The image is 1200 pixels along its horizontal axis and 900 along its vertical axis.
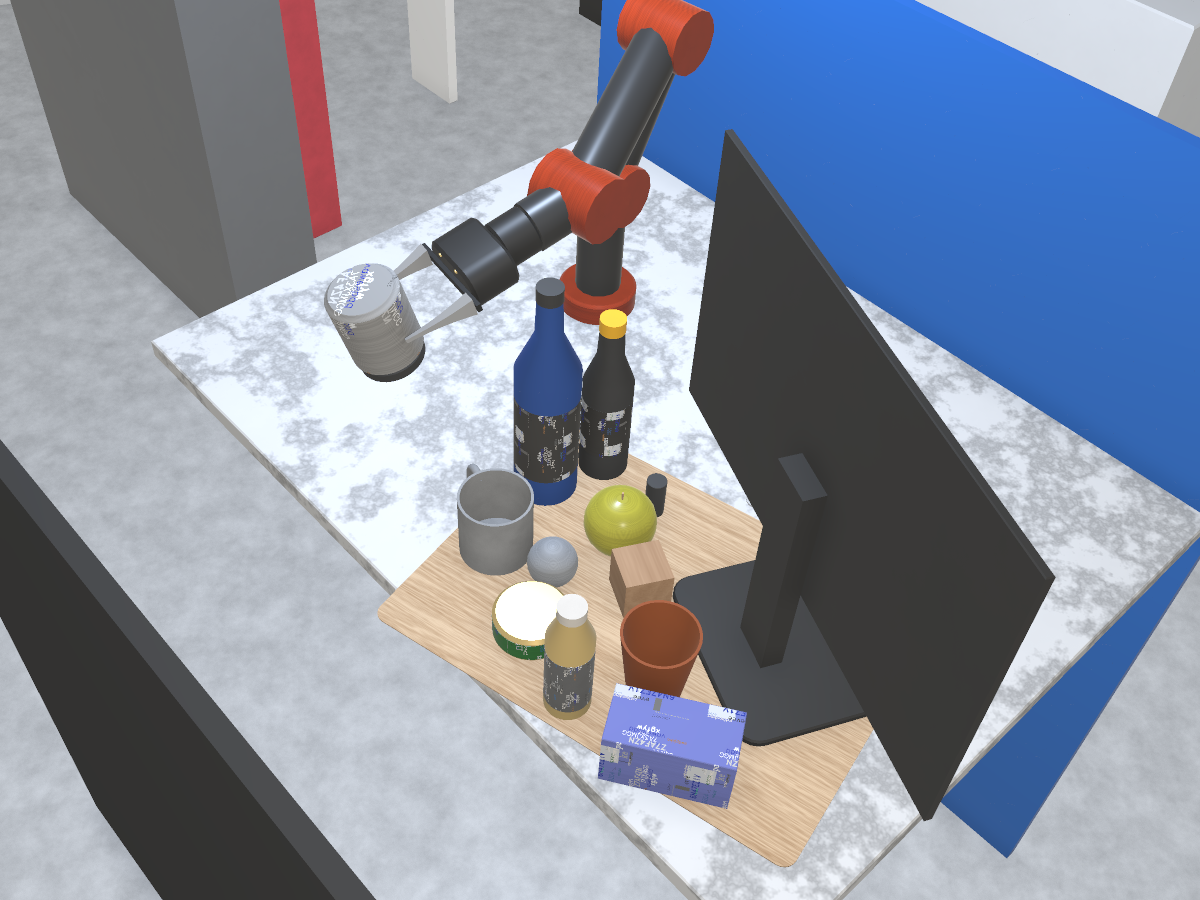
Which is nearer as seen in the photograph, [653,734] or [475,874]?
[653,734]

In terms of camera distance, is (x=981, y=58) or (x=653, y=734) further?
(x=981, y=58)

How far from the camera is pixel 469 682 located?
2.362 metres

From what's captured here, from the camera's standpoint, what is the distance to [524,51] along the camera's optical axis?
395.5 cm

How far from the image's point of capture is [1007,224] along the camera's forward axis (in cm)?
153.7

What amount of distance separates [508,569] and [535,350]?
253mm

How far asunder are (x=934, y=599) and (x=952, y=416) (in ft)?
2.227

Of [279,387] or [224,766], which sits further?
[279,387]

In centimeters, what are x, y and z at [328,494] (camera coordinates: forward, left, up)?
(148.1, 32.0, -5.2)

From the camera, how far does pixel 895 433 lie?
39.29 inches

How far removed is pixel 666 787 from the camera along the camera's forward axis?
1.224 m

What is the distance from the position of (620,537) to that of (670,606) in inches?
5.38

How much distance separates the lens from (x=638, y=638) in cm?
129.6

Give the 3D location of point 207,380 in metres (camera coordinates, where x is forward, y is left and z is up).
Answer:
(1.602, 0.501, 0.089)

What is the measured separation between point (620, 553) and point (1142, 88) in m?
1.468

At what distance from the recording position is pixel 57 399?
281.5cm

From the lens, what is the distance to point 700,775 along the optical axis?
1194mm
